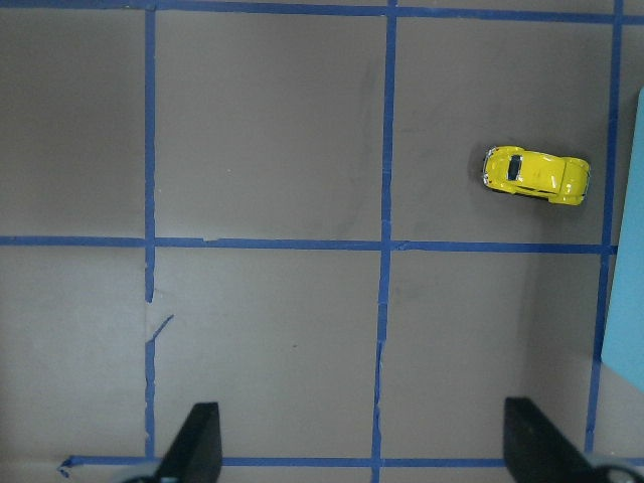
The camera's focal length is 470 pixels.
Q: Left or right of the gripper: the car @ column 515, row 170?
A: Right
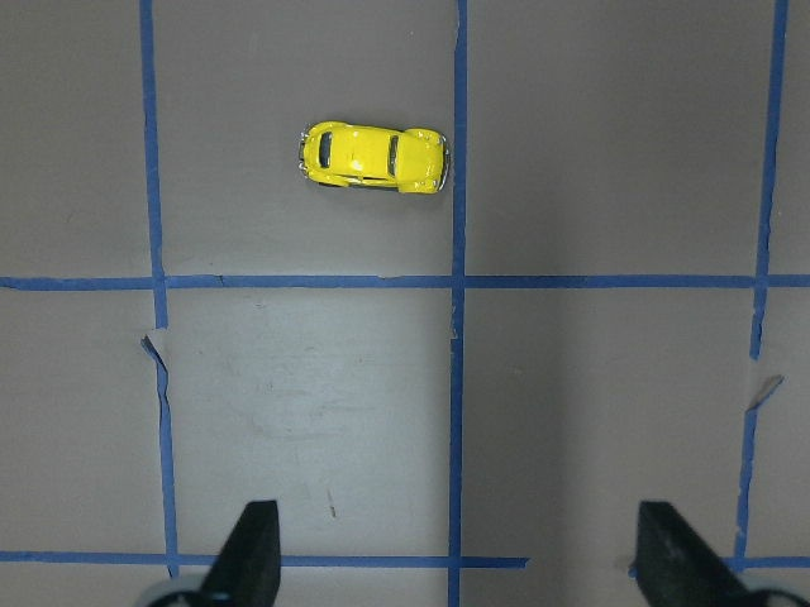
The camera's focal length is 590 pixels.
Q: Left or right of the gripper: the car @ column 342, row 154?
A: Left
